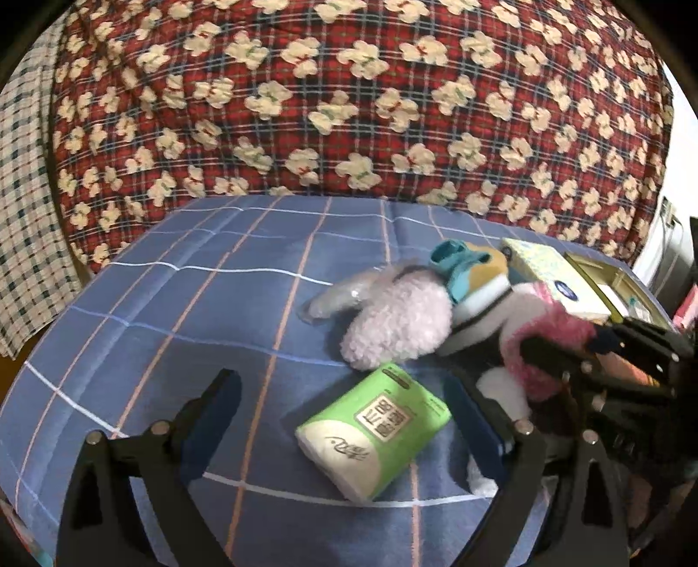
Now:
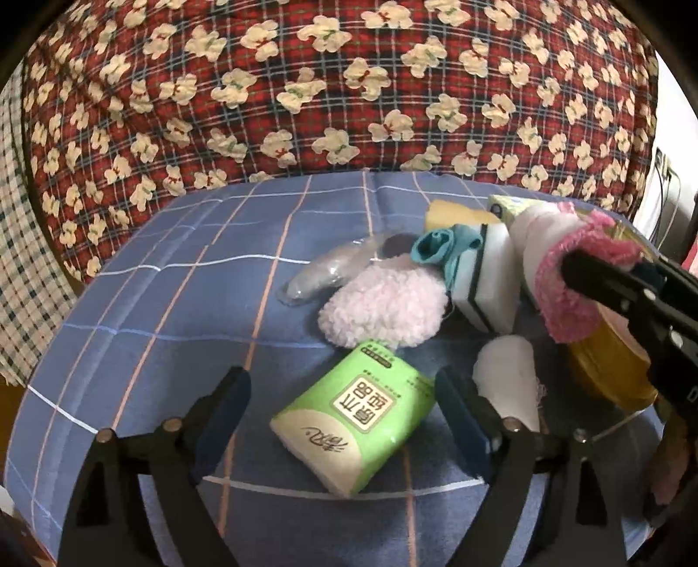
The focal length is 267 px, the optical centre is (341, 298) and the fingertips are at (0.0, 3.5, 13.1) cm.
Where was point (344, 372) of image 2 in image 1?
[367, 390]
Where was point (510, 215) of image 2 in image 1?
[519, 259]
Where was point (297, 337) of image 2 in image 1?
[318, 354]
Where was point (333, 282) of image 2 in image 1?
[355, 304]
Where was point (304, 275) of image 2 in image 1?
[326, 296]
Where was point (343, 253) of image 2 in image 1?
[364, 277]
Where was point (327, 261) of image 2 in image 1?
[349, 285]
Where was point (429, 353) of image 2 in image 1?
[441, 379]
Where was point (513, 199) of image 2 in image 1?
[522, 243]
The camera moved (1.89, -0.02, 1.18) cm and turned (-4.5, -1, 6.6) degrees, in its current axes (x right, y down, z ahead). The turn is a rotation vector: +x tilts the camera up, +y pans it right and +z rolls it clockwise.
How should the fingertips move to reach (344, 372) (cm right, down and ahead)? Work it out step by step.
Same point in image 1: (367, 390)
Lens distortion: small
With the camera's turn undone = (367, 390) rotated by (4.5, 1, -6.6) degrees = (380, 364)
Disparity in x = 380 − 344 = 36 px
Pixels from centre = 380 − 341 = 39 px
Depth = (focal length × move right − pixels from centre × move ahead) ÷ disparity = (267 × 1.89 − 39 × 1.18) ÷ 36 = (504.63 − 46.02) ÷ 36 = 458.61 ÷ 36 = 12.7 cm
Right of the camera ≈ 0.2 cm
Down from the camera ≈ 3.7 cm
From the fingertips = (right, down, depth) − fingertips = (0.2, 3.7, 12.7) − (0.0, 3.5, 13.1) = (0.2, 0.2, -0.4) cm
Would closing now pinch that exact spot? yes
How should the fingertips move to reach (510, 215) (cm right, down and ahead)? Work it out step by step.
Same point in image 1: (519, 259)
Lens distortion: too large to triangulate
Depth by eye ≈ 20.5 cm
Right of the camera ≈ 15.8 cm
Down from the camera ≈ -7.7 cm
From the fingertips = (right, down, depth) − fingertips = (15.8, -7.7, 20.5) − (0.0, 3.5, 13.1) = (15.8, -11.2, 7.4) cm
Would closing now pinch that exact spot? no
